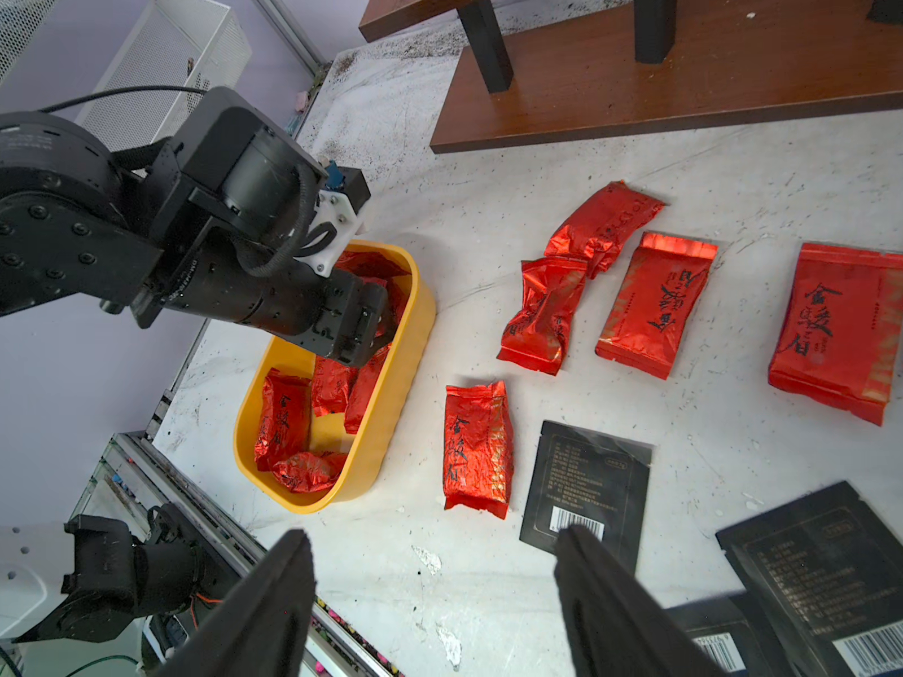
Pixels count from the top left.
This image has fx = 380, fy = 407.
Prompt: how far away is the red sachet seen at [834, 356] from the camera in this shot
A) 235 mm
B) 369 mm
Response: A)

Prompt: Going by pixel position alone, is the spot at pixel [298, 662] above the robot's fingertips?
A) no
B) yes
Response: A)

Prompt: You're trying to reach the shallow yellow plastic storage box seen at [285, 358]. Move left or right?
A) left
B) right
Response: A)

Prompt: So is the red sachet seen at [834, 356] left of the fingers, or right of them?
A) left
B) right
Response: B)

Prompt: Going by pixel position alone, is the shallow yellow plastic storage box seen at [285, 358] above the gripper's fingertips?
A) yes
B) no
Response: A)

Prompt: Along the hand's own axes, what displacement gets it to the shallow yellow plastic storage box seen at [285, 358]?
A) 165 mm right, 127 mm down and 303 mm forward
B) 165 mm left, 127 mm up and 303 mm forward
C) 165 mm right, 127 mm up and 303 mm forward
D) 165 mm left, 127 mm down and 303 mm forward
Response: D)

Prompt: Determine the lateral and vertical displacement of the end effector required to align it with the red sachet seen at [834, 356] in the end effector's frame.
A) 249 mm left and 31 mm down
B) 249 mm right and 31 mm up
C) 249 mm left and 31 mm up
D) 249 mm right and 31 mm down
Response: D)

